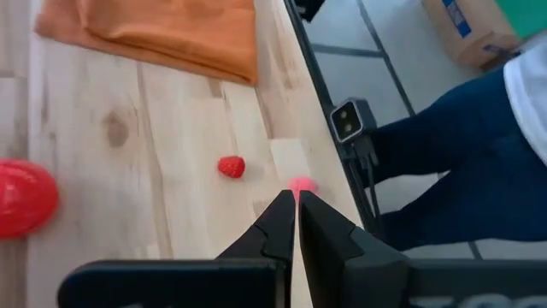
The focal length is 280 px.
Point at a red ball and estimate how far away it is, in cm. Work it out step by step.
Pixel: (29, 192)
Edge pixels: (29, 162), (29, 232)
Size in pixels = 232 - 162 = 70 px
Actual size ≈ 4.9 cm
Depth = focal length * actual size / size in pixels = 280 * 4.9 / 70 = 19.6 cm
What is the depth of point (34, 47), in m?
0.26
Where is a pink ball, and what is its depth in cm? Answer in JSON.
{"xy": [301, 183], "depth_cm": 29.8}
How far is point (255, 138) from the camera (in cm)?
32.1
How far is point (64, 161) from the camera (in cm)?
23.2
